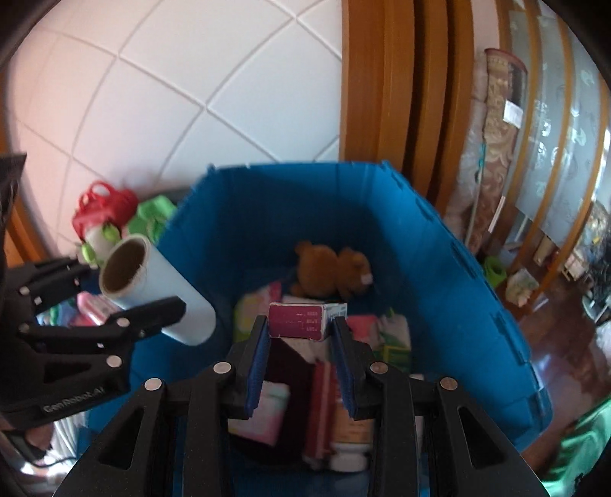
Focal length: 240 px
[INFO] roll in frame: True
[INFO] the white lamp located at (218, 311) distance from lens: White lamp not found
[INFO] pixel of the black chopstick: Not in this picture
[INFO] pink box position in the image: (307, 320)
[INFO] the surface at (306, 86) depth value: 23.6 in
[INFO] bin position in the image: (458, 306)
